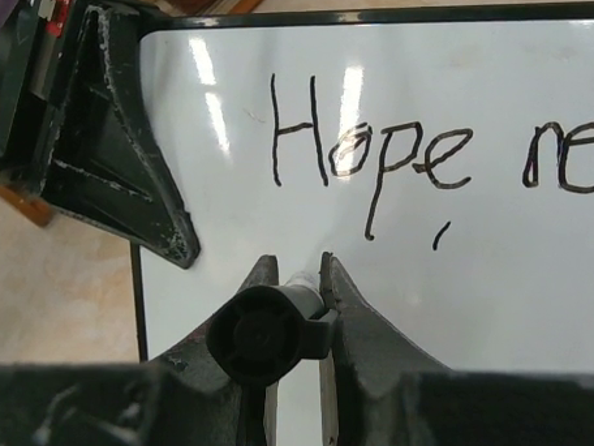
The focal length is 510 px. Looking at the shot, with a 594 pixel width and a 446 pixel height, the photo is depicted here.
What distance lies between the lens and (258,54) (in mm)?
216

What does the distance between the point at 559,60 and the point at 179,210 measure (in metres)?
0.173

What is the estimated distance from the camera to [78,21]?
213 millimetres

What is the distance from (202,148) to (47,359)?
301mm

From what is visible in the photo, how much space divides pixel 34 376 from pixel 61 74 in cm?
21.8

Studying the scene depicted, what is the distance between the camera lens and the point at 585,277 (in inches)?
7.20

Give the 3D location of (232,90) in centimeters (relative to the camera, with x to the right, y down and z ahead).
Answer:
(-2.8, -5.9, 22.5)

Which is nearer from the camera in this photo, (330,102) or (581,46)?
(581,46)

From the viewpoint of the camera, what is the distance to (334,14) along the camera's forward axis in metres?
0.201

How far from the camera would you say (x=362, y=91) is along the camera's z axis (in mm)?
203

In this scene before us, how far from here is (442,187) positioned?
0.199 meters

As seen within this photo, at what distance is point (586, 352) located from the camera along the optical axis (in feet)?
0.614

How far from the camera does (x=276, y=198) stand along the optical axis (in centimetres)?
22.9

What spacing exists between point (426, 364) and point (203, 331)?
0.039 metres

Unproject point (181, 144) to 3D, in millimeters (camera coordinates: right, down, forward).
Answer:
(-54, -37, 241)

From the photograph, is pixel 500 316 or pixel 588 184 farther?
pixel 500 316

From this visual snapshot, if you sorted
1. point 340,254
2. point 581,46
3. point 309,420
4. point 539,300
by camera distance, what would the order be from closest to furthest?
point 581,46 → point 539,300 → point 340,254 → point 309,420

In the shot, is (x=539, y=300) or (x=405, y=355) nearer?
(x=405, y=355)

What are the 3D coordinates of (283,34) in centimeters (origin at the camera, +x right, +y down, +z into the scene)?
(-0.6, -7.9, 21.0)

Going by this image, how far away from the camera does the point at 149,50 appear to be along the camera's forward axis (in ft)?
0.773

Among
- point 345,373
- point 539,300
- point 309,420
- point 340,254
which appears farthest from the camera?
point 309,420

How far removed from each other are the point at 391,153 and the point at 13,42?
168mm

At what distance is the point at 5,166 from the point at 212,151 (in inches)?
3.73
